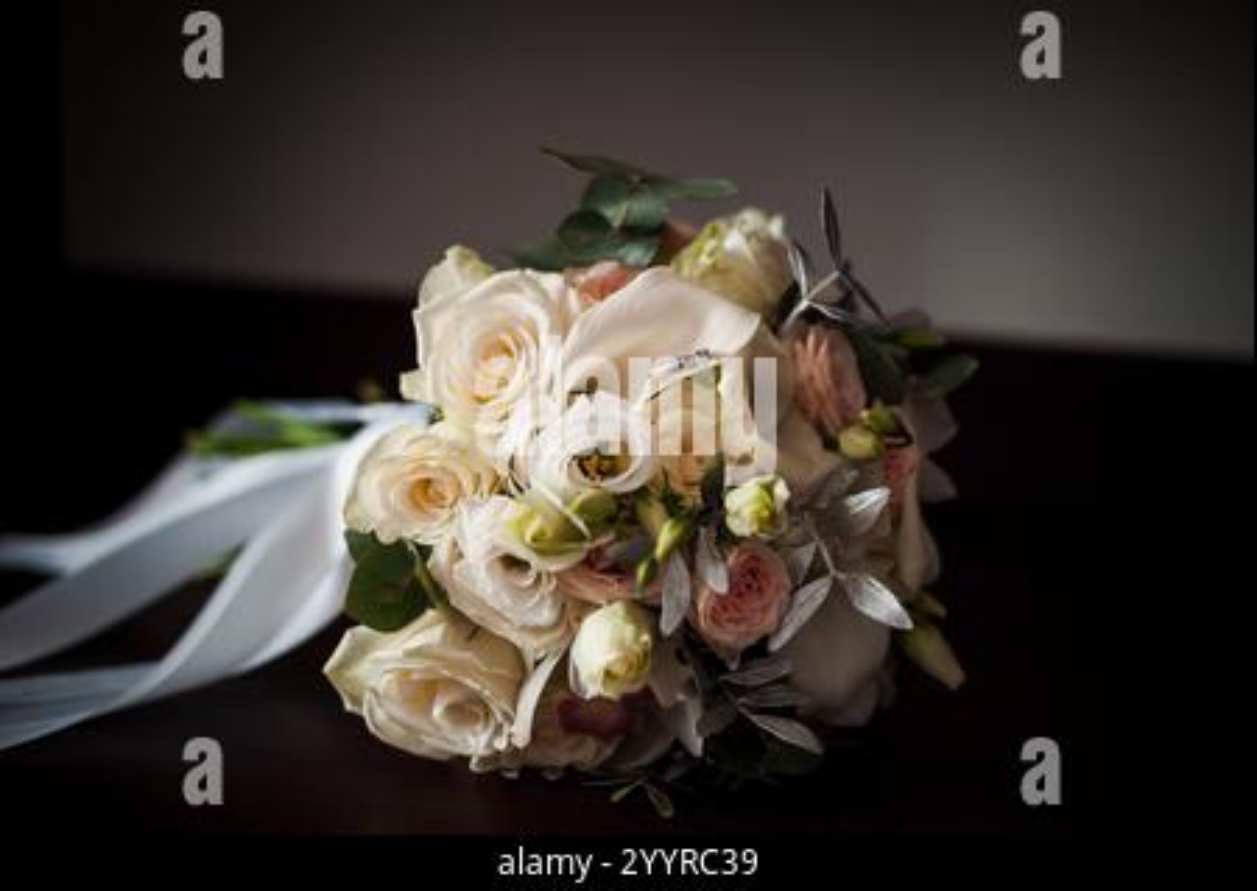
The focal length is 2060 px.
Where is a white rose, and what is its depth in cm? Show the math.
Location: (431, 685)
Edges: (328, 663), (515, 702)
Size in the image = √((515 − 328)² + (702 − 663)²) = 191 px
Real size ≈ 6.7 cm
Depth = focal length × real size ÷ size in the image = 2060 × 6.7 ÷ 191 = 72.3 cm
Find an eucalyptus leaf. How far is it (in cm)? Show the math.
Location: (627, 202)
Edges: (585, 191), (666, 216)
Size in the image = √((666 − 585)² + (216 − 191)²) = 85 px
Real size ≈ 3.2 cm
Depth = focal length × real size ÷ size in the image = 2060 × 3.2 ÷ 85 = 77.6 cm
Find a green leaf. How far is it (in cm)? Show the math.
Location: (596, 163)
Edges: (543, 152), (643, 174)
Size in the image = √((643 − 543)² + (174 − 152)²) = 102 px
Real size ≈ 3.9 cm
Depth = focal length × real size ÷ size in the image = 2060 × 3.9 ÷ 102 = 78.8 cm
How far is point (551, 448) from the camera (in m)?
0.691
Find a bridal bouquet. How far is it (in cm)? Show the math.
Location: (646, 498)
Edges: (384, 738), (870, 297)
Size in the image = √((870 − 384)² + (738 − 297)²) = 656 px
Real size ≈ 22.9 cm
Depth = focal length × real size ÷ size in the image = 2060 × 22.9 ÷ 656 = 71.9 cm
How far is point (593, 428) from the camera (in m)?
0.685
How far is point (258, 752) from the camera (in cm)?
78.6
